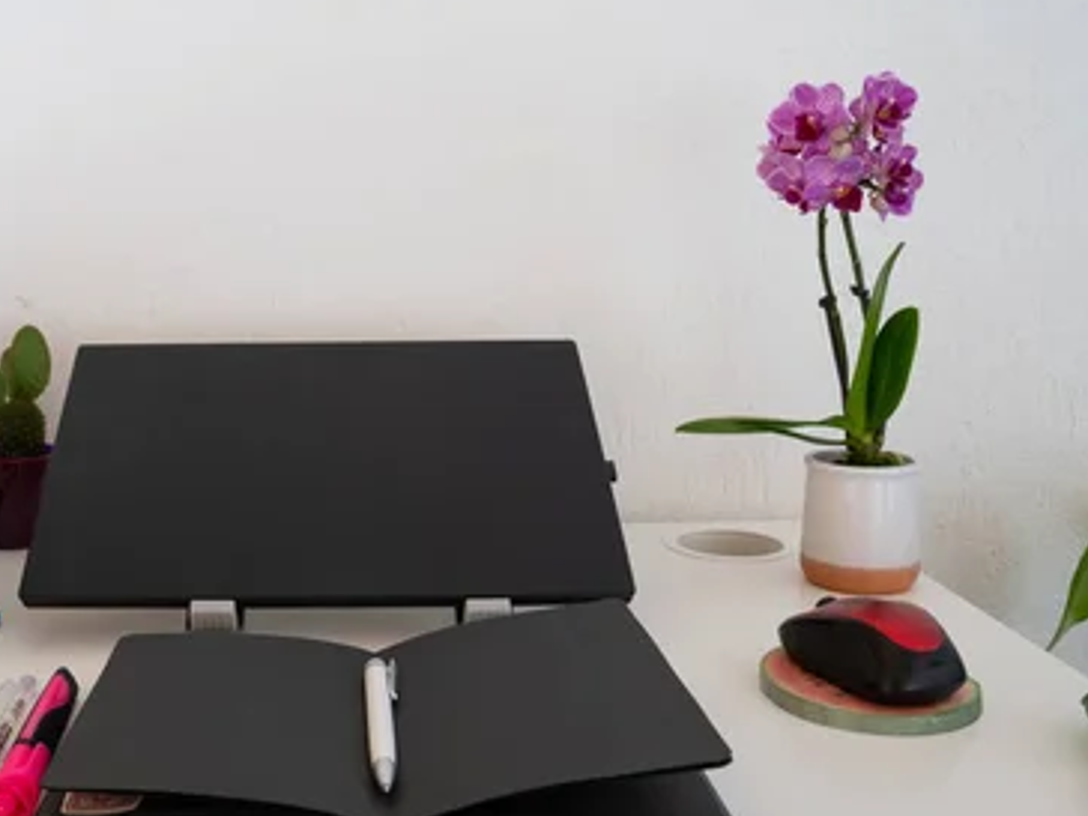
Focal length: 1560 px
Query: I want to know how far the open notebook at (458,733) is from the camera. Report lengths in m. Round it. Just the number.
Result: 0.67
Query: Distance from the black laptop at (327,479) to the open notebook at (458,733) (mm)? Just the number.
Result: 262
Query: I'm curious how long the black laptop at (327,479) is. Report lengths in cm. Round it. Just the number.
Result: 33
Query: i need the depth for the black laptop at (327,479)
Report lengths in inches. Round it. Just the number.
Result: 36
